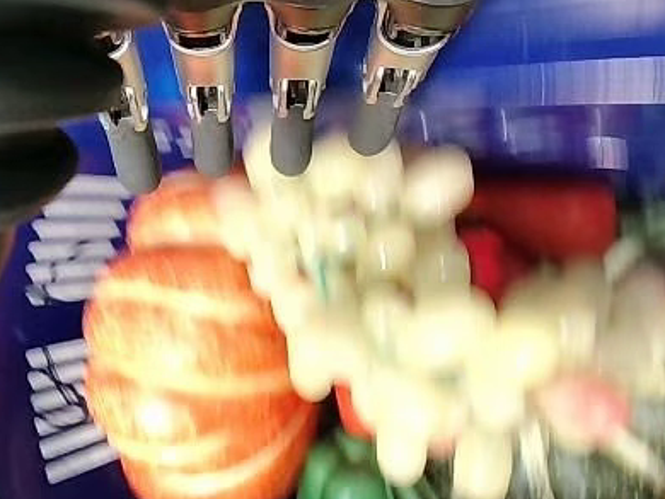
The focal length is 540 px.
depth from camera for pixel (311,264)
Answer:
about 23 centimetres
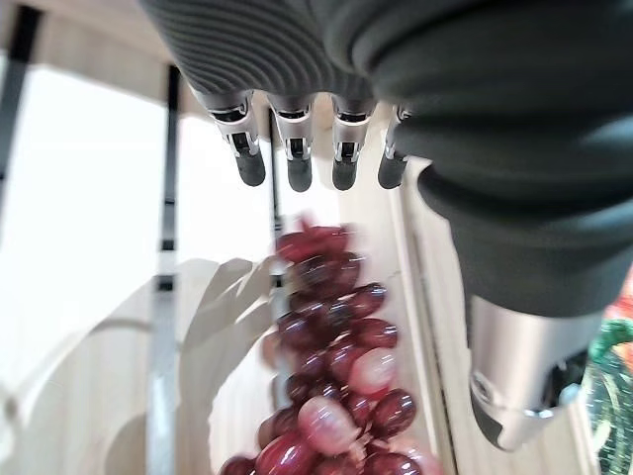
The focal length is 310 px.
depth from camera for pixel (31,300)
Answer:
about 13 centimetres
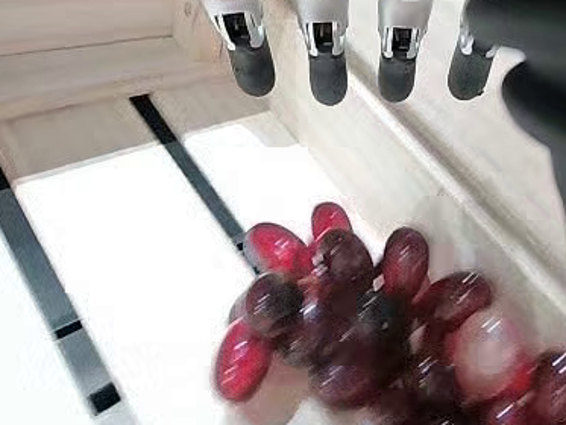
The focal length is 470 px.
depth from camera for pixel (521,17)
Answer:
about 5 centimetres
